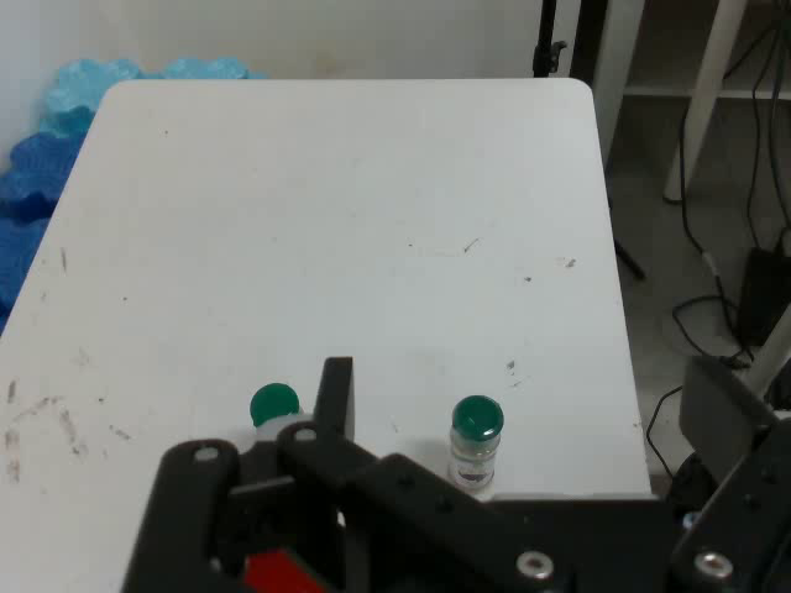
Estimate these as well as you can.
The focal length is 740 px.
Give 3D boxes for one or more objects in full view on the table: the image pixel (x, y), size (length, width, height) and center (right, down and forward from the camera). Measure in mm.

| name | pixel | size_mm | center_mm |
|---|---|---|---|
| small bottle with green cap | [477, 420] | [38, 35, 103] | [61, 118, 573] |

